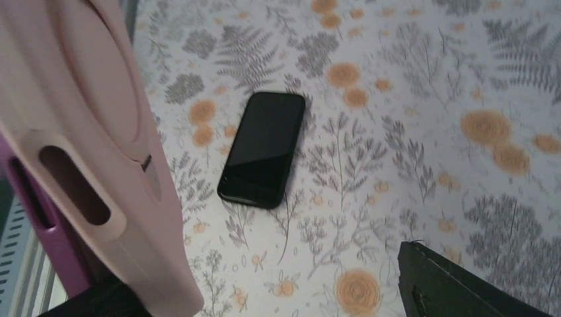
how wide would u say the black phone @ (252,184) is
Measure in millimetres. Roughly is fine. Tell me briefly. 77 mm
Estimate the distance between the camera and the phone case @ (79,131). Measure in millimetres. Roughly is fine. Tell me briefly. Around 61 mm.
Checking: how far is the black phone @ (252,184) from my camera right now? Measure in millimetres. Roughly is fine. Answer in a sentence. It's about 317 mm away.
